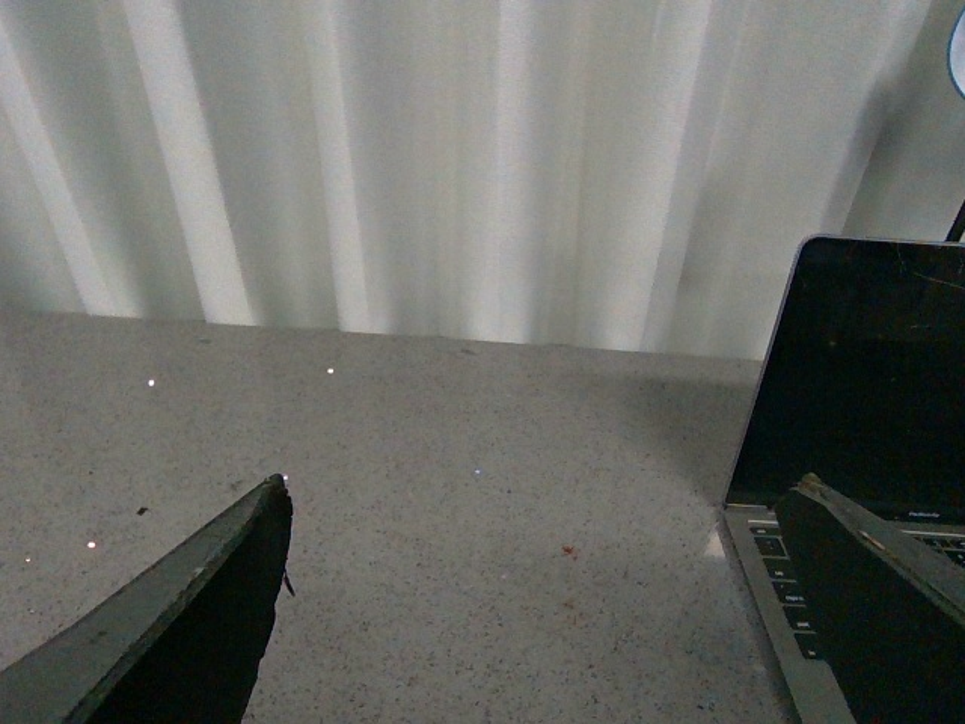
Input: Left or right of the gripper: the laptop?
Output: right
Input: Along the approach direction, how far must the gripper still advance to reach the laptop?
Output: ~0.245 m
